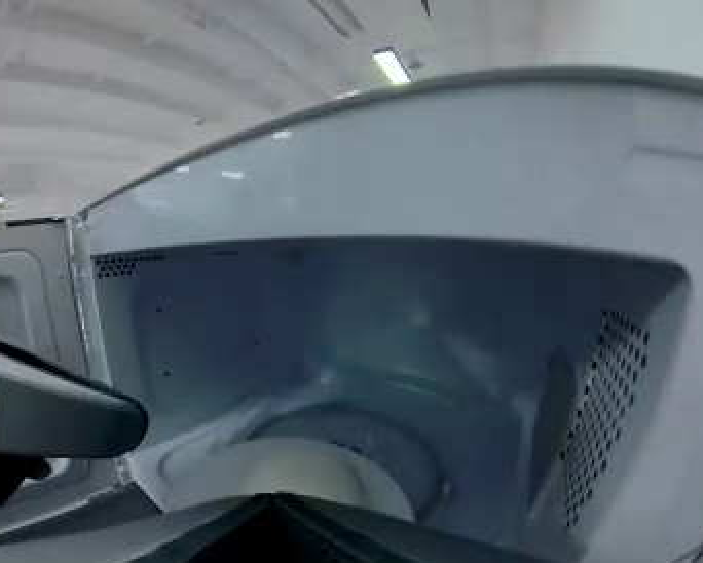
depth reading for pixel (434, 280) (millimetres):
340
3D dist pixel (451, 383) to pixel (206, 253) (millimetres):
297
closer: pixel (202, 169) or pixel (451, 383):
pixel (202, 169)
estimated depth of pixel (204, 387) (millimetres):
272
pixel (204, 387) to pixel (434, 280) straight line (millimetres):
265
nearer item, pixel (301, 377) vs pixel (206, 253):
pixel (206, 253)
